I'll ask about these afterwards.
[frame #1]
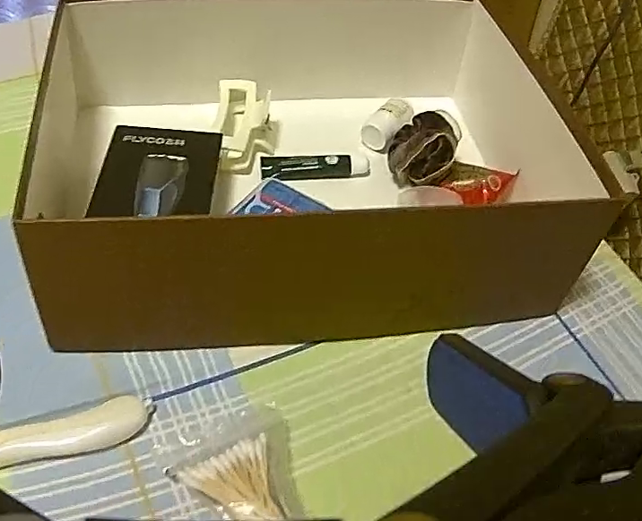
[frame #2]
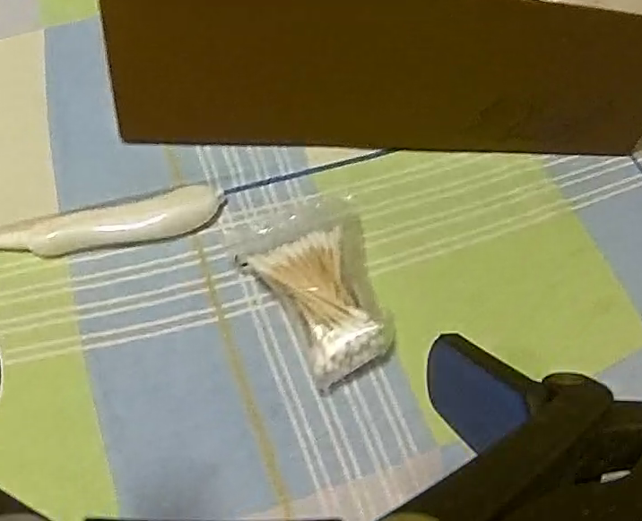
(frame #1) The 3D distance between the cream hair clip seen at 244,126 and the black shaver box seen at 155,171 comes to four inches.
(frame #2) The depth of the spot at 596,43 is thirteen inches.
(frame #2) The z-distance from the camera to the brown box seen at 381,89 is fourteen inches.
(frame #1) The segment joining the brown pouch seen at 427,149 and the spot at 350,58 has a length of five inches.
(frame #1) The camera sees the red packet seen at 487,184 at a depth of nineteen inches.
